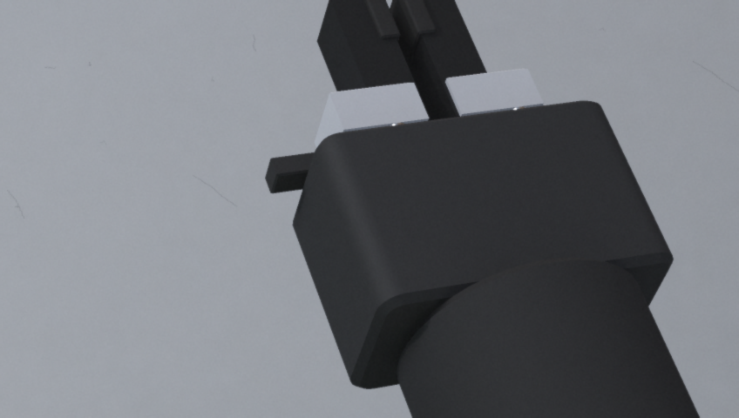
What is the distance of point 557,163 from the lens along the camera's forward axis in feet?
1.855

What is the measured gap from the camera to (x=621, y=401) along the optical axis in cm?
51.2

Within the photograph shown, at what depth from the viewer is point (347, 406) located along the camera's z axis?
5.271ft

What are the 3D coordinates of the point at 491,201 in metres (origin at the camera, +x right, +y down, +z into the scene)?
(0.030, -0.002, 0.553)

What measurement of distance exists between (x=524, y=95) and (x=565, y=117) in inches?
0.78

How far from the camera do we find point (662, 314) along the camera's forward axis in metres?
1.635

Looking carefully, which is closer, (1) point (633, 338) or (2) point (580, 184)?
(1) point (633, 338)

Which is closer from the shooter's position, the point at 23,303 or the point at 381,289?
the point at 381,289

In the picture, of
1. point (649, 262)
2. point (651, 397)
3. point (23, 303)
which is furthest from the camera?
point (23, 303)

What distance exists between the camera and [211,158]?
1681 millimetres

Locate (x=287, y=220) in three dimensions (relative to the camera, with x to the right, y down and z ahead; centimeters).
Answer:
(-6.1, 0.9, 166.2)

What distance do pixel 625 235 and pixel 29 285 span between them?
1130 millimetres

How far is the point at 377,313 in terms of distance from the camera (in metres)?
0.534

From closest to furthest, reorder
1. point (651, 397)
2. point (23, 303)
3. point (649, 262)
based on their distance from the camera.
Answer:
point (651, 397)
point (649, 262)
point (23, 303)

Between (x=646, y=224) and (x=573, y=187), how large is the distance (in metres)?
0.020

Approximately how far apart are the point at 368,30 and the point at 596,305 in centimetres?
11.1

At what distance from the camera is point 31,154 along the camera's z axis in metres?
1.682

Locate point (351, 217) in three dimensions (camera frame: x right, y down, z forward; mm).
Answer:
(-4, 2, 544)

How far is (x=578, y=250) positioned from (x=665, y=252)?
23 mm

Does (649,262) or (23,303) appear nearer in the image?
(649,262)

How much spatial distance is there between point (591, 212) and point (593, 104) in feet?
0.119

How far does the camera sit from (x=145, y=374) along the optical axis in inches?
63.59

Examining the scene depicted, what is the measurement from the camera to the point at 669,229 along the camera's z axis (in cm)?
166.1
